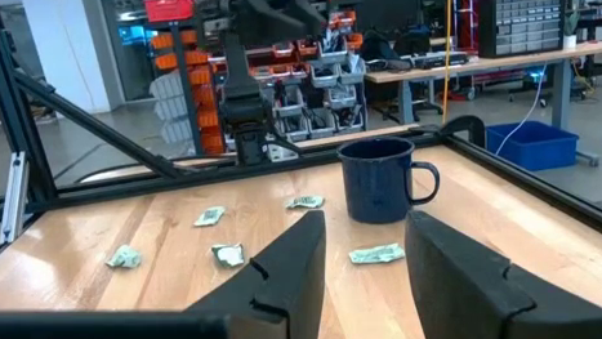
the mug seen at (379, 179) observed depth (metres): 0.50
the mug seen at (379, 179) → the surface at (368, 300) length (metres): 0.16
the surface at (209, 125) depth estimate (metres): 2.52
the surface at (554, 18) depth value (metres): 2.40
